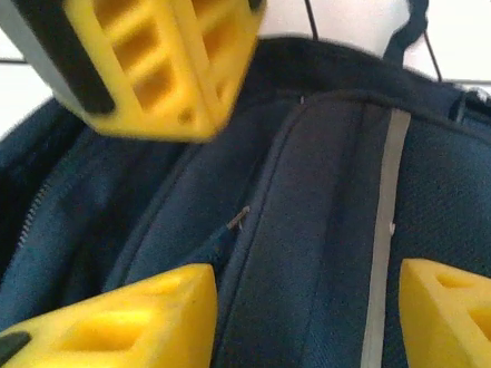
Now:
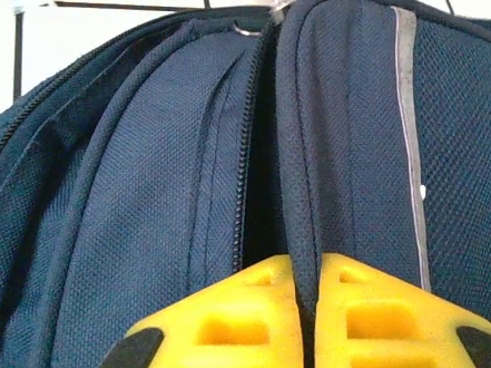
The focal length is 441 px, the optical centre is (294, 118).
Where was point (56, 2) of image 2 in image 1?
out of view
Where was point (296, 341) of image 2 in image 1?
on the gripper
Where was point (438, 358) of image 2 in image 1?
on the gripper
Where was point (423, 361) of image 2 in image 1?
on the gripper
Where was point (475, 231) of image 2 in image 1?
out of view
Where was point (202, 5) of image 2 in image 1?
hidden
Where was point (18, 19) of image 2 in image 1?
out of view
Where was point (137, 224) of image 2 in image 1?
out of view
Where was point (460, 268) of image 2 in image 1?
out of view
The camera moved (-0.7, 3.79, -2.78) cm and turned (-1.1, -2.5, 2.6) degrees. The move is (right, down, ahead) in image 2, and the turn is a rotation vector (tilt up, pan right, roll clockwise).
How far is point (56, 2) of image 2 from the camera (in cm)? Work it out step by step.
Match in image 1: out of view, so can't triangulate
Depth ≈ 23.6 cm
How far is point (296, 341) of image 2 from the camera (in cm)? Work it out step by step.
Match in image 1: it moves with the camera, so can't triangulate
Depth ≈ 6.0 cm
